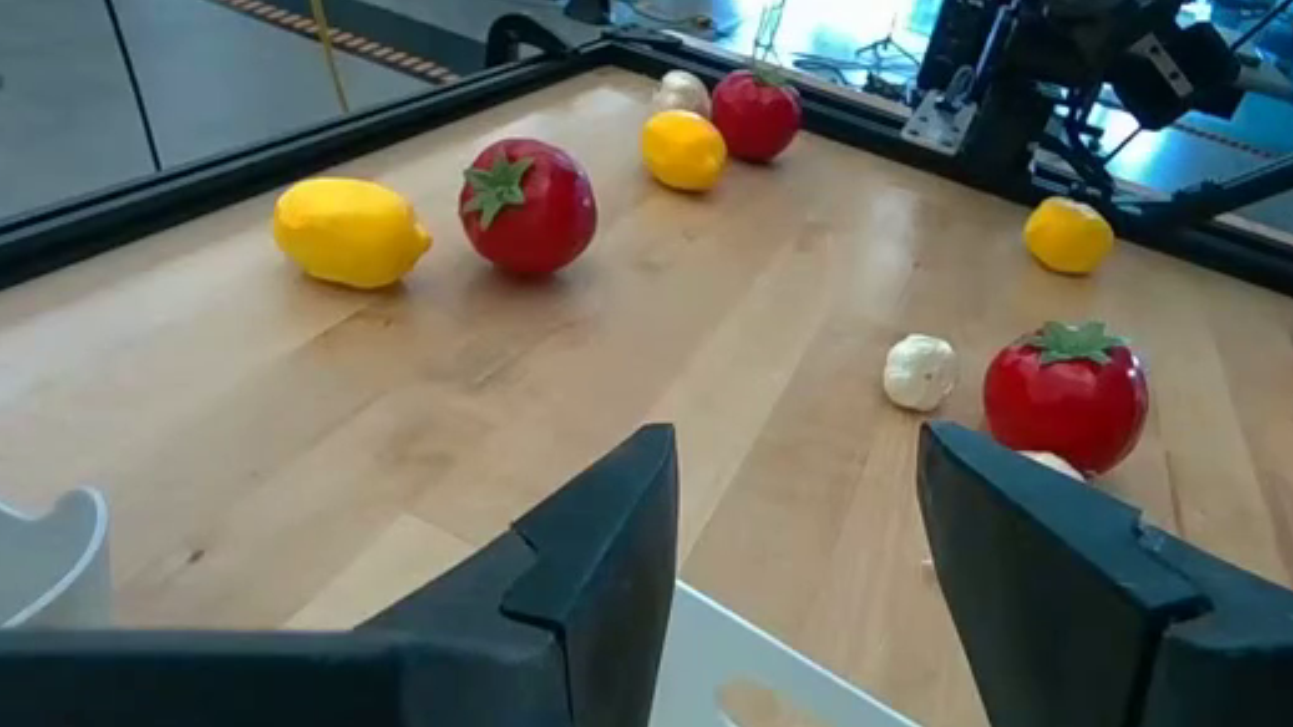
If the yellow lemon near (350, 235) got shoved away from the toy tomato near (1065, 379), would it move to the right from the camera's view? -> No.
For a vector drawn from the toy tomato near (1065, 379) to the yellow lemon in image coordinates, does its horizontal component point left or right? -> Left.
